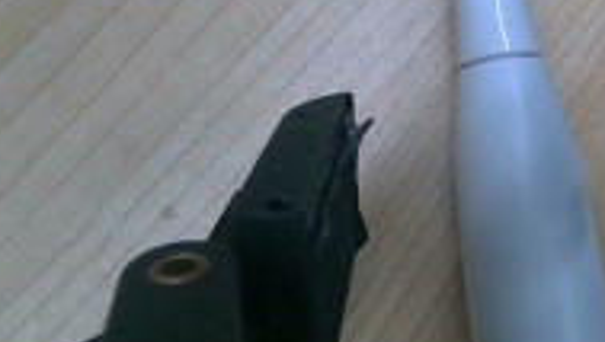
[INFO] the toothbrush at pixel [513, 206] depth estimate: 0.118 m.
[INFO] camera range to the point at [593, 23]: 0.135 m.
[INFO] depth offset the point at [232, 20] relative to the point at [596, 318]: 0.027 m.
[INFO] farther from lens, the point at [568, 75] or the point at [273, 273]: The point at [568, 75].
[INFO] farther item, the point at [520, 321] vs the point at [152, 238]: The point at [152, 238].
[INFO] Euclidean distance the toothbrush at pixel [513, 206] to the point at [568, 75]: 0.035 m.
